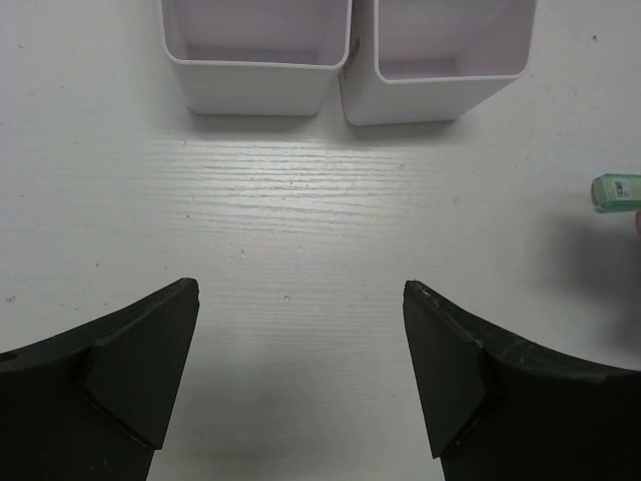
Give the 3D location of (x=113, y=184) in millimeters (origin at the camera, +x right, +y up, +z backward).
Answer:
(-129, 38, -253)

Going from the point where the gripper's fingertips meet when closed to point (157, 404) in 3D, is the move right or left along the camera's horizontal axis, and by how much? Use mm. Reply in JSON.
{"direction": "left", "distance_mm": 40}

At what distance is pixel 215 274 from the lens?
26.0 centimetres

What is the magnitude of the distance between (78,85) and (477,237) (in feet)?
0.965

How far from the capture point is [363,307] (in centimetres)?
27.4

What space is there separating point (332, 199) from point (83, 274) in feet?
0.553

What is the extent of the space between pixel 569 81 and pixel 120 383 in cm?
37.2

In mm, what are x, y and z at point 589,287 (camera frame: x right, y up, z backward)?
(216, -33, -303)

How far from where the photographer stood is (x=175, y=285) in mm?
136

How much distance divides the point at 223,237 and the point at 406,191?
0.436 feet

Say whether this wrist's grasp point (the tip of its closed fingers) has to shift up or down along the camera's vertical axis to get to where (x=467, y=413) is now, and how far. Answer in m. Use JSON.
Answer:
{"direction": "down", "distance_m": 0.021}

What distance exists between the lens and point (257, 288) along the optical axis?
26.4 cm

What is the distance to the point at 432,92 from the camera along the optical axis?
232 mm

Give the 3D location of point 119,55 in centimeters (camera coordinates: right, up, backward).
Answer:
(-12.8, 12.5, -25.8)

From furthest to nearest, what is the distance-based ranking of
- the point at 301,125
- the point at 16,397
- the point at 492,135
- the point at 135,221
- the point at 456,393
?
the point at 492,135, the point at 301,125, the point at 135,221, the point at 456,393, the point at 16,397

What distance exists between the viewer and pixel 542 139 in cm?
30.5

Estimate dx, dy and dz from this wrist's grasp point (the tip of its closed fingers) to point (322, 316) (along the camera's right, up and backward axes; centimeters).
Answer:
(1.2, -3.2, -12.0)

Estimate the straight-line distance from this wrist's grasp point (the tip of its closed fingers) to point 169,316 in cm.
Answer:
4.8

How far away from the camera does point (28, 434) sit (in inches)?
2.52

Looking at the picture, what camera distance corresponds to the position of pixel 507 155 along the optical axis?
299mm

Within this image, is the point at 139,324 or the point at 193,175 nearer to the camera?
the point at 139,324

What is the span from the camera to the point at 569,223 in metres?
0.303

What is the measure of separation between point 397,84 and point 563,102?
18.2 centimetres

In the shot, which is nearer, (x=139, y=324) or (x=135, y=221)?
(x=139, y=324)

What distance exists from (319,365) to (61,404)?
20.9cm

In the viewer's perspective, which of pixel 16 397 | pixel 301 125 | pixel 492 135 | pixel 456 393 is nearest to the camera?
pixel 16 397

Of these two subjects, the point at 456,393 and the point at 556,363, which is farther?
the point at 456,393
